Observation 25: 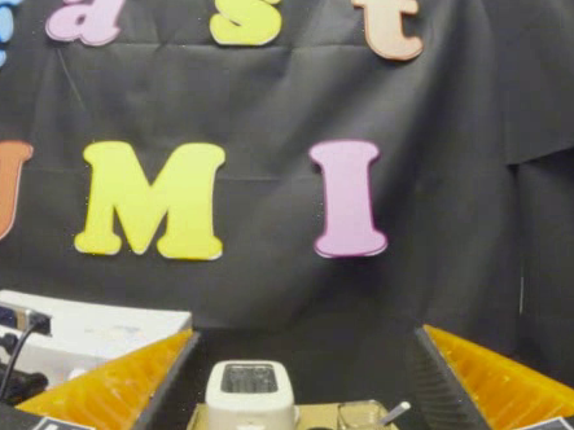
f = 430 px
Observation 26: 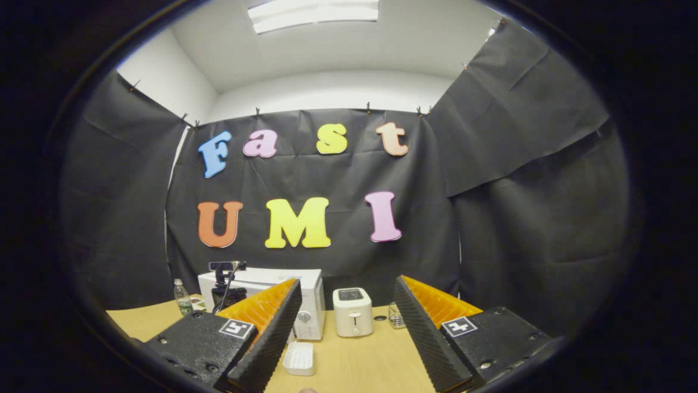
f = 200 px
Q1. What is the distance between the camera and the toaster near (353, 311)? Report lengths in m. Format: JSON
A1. {"estimate_m": 0.536}

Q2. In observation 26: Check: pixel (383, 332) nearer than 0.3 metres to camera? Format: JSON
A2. {"estimate": false}

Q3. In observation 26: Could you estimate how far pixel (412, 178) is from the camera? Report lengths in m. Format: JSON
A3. {"estimate_m": 1.077}

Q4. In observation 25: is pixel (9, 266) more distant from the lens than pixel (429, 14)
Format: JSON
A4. {"estimate": false}

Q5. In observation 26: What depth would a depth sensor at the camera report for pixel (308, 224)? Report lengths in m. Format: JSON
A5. {"estimate_m": 0.987}

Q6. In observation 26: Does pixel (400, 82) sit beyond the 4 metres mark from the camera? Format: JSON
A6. {"estimate": false}

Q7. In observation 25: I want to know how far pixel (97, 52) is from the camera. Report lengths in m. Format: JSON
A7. {"estimate_m": 0.943}

